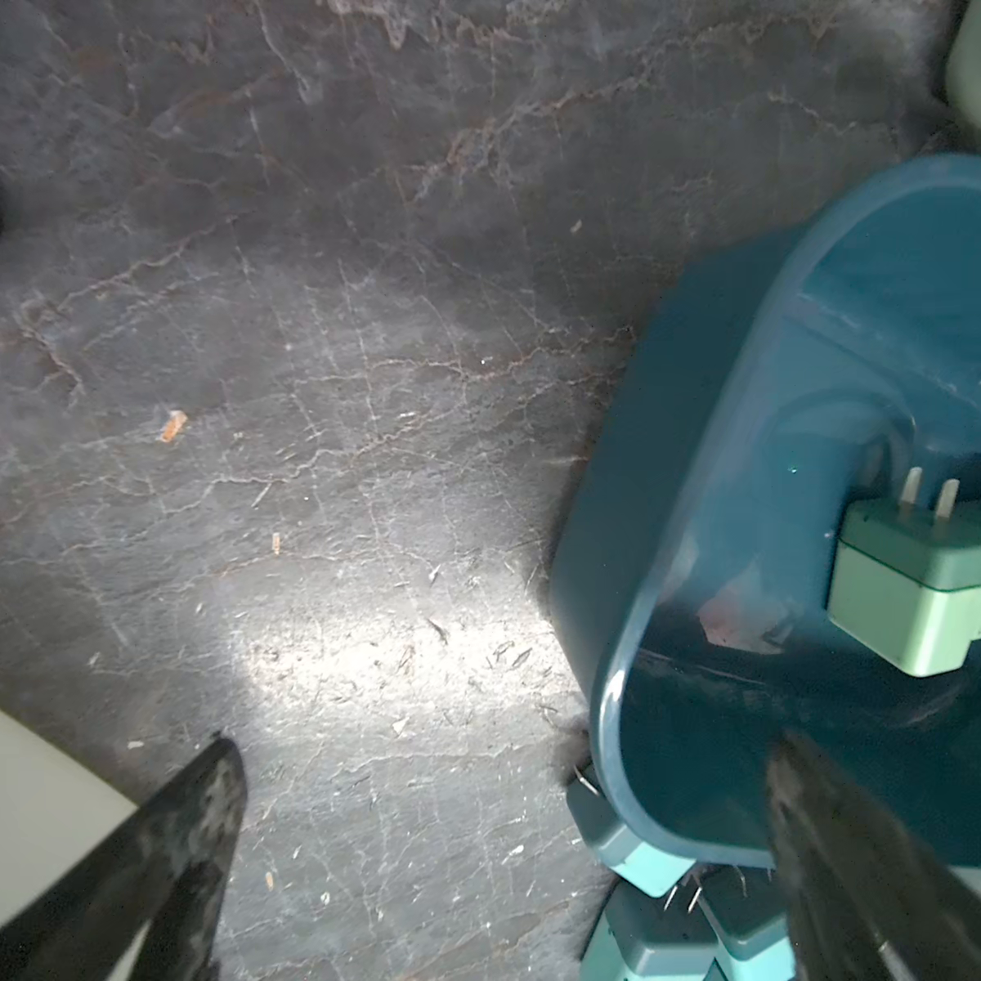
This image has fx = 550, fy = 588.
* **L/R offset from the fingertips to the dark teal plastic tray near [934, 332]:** 5.9in to the right
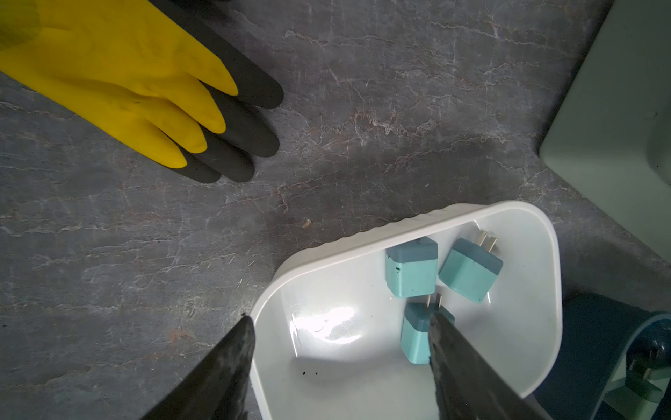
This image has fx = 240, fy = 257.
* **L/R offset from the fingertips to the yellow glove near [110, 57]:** 5.7in to the left
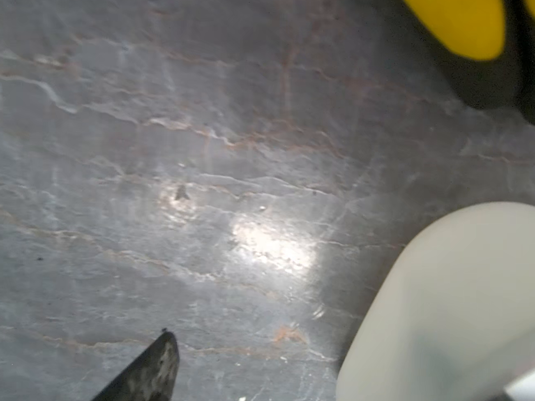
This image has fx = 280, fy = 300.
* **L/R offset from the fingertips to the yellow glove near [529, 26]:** 2.3in to the right
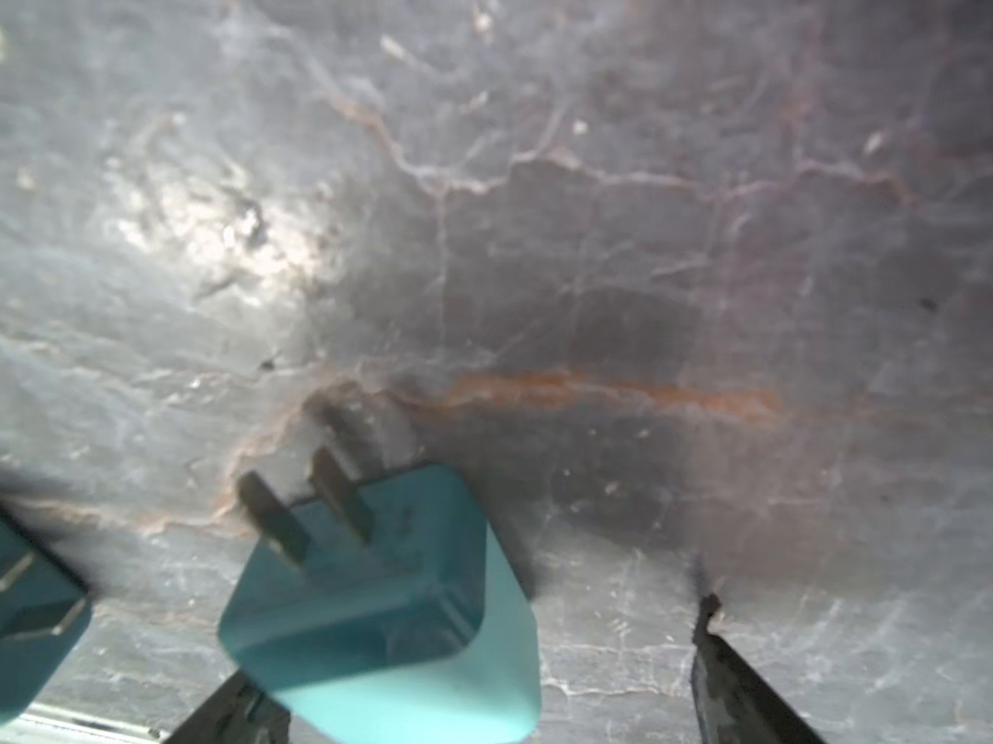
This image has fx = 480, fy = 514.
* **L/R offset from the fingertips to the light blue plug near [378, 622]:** 0.7in to the left
